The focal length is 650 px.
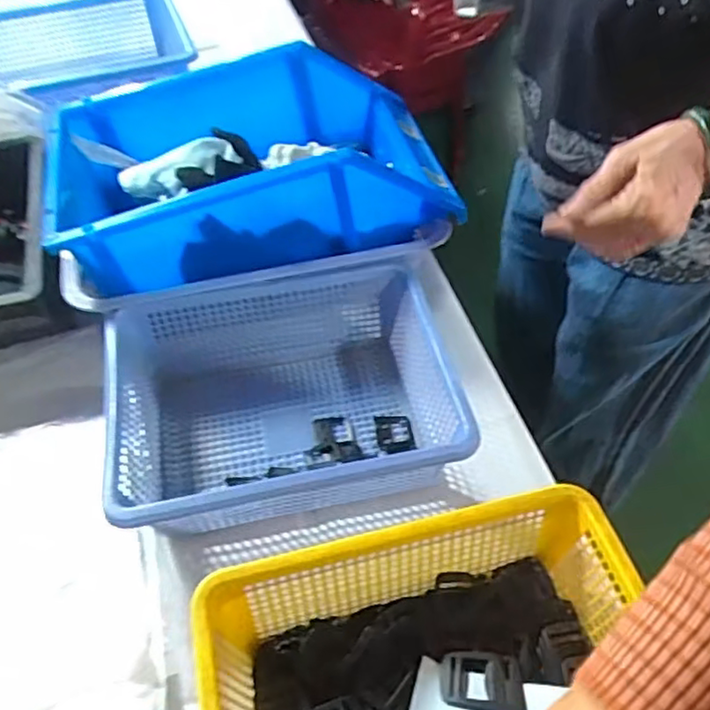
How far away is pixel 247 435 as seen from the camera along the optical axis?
22.67 inches

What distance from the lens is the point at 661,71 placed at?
52.2cm

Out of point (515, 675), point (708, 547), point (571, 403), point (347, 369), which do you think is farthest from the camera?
point (571, 403)

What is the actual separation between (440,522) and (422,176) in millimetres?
327

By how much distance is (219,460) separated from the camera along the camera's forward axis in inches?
21.92

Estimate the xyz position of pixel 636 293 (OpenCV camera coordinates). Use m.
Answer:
(0.318, -0.069, 0.730)

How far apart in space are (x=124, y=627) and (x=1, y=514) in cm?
14.9

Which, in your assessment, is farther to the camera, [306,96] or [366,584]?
[306,96]

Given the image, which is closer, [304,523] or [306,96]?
[304,523]

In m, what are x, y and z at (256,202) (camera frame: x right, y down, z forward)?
(-0.082, -0.128, 0.540)

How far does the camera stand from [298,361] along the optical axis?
61.7cm

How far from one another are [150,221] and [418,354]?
24.7 centimetres

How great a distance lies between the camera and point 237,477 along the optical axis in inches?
21.30

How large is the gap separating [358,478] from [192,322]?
224 millimetres

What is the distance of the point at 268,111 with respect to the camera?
677mm

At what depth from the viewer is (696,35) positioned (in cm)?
49.9

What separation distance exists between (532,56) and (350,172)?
280mm

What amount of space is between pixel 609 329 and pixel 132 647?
621 millimetres

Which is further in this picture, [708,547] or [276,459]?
[276,459]

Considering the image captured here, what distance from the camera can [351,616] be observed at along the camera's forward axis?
453mm

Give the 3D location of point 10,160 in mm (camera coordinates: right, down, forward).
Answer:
(-356, -200, 668)

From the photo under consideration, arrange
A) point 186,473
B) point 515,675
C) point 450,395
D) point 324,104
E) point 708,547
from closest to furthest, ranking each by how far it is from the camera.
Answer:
1. point 708,547
2. point 515,675
3. point 450,395
4. point 186,473
5. point 324,104

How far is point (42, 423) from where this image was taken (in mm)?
570
